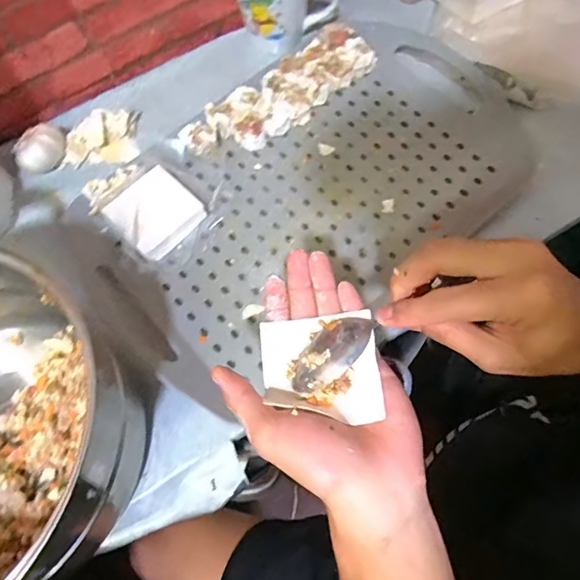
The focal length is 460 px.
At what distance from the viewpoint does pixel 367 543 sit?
9.56 inches

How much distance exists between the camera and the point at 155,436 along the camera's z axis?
0.41 meters

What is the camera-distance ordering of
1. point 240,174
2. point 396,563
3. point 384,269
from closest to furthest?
point 396,563
point 384,269
point 240,174

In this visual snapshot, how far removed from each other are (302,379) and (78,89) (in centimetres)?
45.8

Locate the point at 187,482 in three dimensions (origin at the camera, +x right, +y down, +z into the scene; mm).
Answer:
(-88, 165, 392)

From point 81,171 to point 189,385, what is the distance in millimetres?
289

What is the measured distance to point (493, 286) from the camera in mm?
249

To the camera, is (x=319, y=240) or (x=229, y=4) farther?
(x=229, y=4)

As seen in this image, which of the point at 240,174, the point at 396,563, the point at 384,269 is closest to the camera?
the point at 396,563

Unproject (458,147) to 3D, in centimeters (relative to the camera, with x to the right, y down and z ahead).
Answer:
(18.0, -15.2, 48.7)

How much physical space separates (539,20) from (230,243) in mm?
444

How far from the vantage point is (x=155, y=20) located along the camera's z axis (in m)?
0.52

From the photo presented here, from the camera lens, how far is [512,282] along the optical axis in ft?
0.80

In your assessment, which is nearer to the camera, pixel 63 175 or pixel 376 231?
pixel 376 231

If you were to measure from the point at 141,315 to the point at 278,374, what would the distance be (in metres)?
0.18

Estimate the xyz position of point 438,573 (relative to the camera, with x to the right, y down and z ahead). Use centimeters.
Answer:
(8.0, 15.4, 24.9)

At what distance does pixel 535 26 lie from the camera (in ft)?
1.74

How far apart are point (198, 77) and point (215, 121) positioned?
10.5 cm

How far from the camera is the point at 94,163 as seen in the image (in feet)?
1.68

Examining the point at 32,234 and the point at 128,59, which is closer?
the point at 32,234

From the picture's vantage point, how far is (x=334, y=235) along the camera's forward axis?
464 millimetres

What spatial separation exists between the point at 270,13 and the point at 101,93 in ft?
0.71

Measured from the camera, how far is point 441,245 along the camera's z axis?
269 millimetres
